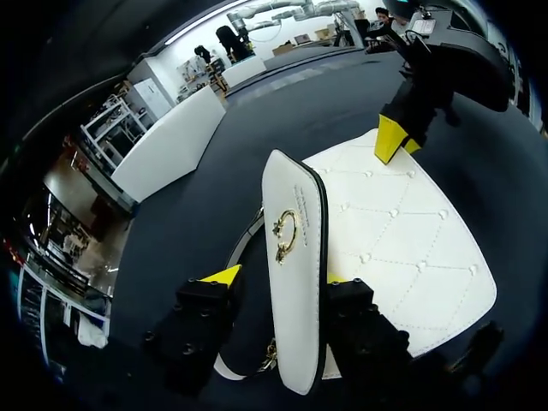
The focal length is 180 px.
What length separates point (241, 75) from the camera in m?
1.173

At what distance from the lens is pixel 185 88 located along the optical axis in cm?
408.8

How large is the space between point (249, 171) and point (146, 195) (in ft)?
1.319

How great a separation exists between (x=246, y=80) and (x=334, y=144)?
4.208 ft

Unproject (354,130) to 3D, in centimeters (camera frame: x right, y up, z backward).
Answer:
(13.6, 12.3, -26.4)

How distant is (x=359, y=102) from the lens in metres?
0.317

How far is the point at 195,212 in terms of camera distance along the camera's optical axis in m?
0.303

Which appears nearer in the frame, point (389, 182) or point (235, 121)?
point (389, 182)

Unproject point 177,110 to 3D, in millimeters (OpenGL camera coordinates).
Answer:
(-254, 246, -384)

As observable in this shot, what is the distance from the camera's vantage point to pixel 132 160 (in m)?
0.373

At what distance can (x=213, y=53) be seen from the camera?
3.506 m

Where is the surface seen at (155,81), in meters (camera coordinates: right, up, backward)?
(-3.340, 3.448, -3.408)

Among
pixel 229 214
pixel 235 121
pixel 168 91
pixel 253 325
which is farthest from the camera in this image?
pixel 168 91

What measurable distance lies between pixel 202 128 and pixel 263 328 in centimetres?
52.1

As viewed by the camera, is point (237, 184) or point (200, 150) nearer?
point (237, 184)

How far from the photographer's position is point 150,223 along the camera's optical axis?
14.44 inches

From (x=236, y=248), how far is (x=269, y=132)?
270mm

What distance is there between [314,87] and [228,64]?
195.44 inches

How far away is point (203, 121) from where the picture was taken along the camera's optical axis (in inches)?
19.22

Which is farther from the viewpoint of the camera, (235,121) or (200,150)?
(235,121)

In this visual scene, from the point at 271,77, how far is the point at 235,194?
0.969m

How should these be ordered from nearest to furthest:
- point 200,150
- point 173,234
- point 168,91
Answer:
point 173,234 → point 200,150 → point 168,91

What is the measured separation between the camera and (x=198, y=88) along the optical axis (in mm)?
4146
